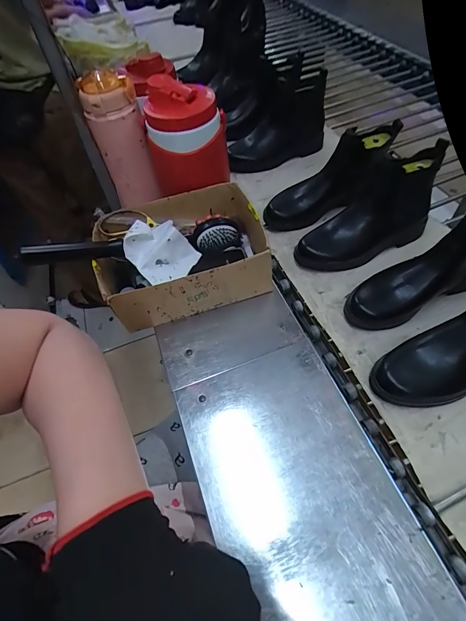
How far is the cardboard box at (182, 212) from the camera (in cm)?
60.3
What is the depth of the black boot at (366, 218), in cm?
61.6
